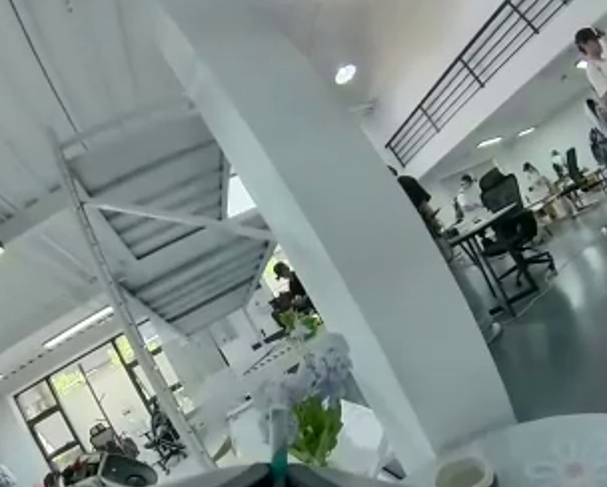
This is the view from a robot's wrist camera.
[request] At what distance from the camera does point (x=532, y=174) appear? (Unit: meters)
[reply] 4.44 m
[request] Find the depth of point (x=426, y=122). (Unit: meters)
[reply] 5.84 m
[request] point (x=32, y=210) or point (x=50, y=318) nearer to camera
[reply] point (x=32, y=210)
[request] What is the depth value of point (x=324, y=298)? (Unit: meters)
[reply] 0.67 m
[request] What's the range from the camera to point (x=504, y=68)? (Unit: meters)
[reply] 4.16 m
